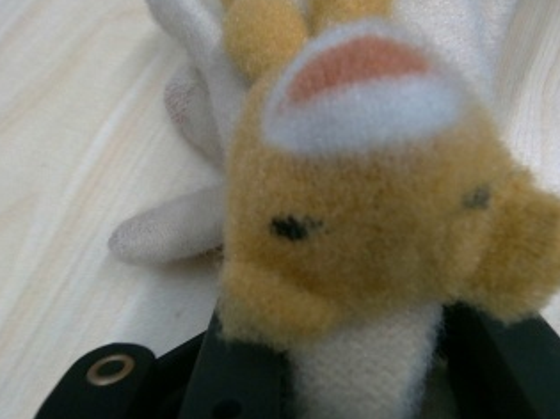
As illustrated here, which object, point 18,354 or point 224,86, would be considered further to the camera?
point 18,354

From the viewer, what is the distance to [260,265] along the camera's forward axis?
6.5 centimetres

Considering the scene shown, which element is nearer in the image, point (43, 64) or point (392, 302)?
point (392, 302)

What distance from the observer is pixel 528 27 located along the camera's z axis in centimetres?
14.5

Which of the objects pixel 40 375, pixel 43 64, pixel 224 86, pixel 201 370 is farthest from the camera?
pixel 43 64

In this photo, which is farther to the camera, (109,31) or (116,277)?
(109,31)

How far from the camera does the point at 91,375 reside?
0.061m

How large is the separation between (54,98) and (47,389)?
0.102 metres

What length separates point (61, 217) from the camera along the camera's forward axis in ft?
0.451

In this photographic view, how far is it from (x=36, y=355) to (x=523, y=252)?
0.136 metres

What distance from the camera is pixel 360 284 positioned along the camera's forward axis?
61 mm

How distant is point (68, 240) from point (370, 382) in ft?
0.367

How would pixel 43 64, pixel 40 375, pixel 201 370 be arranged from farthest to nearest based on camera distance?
pixel 43 64 > pixel 40 375 > pixel 201 370

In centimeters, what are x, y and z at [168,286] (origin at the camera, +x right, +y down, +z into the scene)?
(-3.5, 2.5, 12.7)

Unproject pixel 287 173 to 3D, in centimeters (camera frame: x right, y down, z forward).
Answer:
(0.1, -0.6, 6.0)

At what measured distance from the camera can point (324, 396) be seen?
66mm

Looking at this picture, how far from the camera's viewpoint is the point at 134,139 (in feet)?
0.474

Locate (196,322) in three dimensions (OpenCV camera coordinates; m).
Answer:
(-0.026, 0.035, 0.123)

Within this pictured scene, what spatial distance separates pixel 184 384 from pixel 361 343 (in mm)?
33

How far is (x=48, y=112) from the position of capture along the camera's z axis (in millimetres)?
151

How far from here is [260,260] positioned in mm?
65

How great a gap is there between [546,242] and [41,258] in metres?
0.143
